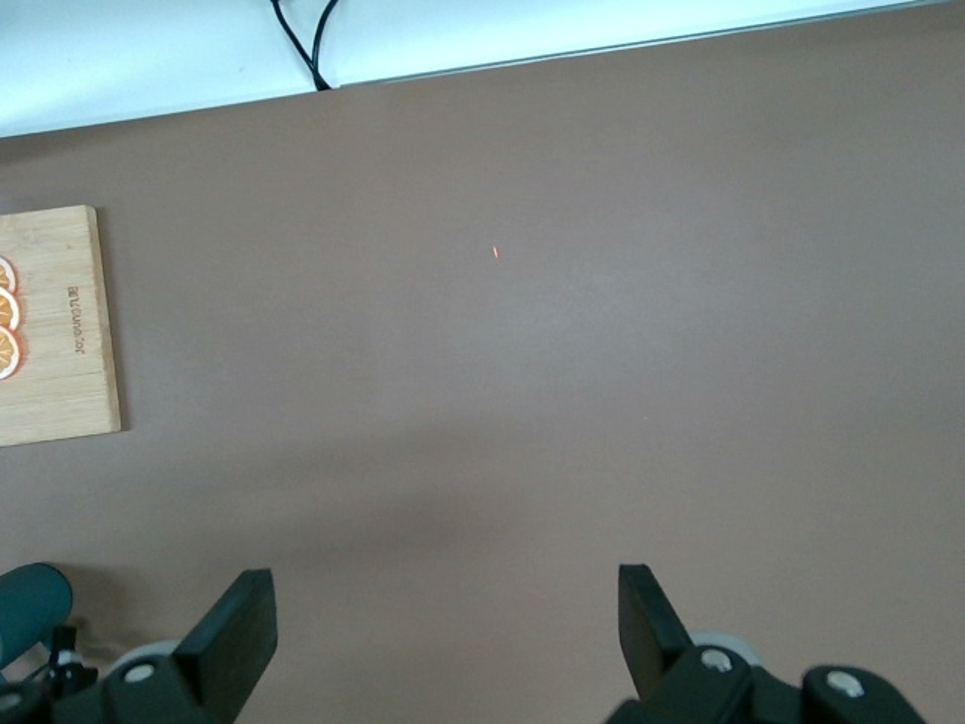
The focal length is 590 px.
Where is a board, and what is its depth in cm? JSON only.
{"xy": [58, 383], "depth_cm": 59.3}
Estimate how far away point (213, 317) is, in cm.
60.5
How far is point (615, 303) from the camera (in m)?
0.596
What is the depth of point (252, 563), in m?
0.604
